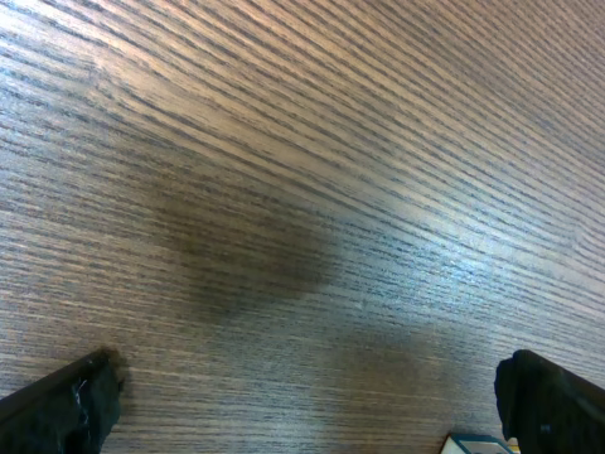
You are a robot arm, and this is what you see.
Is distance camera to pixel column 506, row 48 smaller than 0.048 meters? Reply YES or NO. NO.
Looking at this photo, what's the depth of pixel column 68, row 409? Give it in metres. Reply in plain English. That's 0.079 meters.
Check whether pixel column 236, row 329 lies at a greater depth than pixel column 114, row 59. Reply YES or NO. YES.
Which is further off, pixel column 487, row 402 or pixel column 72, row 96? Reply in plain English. The farther one is pixel column 487, row 402.
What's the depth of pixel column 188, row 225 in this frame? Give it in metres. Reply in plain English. Approximately 0.097 meters.
